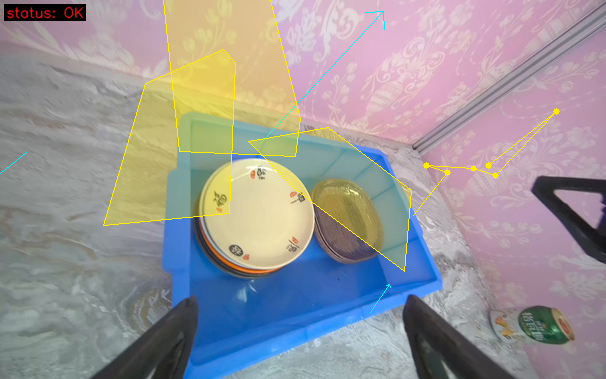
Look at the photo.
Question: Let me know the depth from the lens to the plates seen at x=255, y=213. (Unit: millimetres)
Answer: Roughly 304 mm.

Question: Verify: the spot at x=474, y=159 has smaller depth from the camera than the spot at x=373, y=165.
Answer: No.

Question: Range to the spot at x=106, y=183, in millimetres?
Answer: I'd say 259 mm.

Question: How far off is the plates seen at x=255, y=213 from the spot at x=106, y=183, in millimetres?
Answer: Roughly 184 mm in a straight line.

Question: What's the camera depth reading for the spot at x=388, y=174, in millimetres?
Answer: It's about 411 mm away.

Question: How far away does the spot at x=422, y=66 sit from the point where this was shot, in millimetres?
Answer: Maybe 495 mm.

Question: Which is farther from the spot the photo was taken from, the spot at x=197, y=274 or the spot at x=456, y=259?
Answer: That would be the spot at x=456, y=259.

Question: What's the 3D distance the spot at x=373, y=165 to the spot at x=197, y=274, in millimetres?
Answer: I'd say 358 mm.

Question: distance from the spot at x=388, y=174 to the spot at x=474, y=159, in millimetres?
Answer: ~461 mm

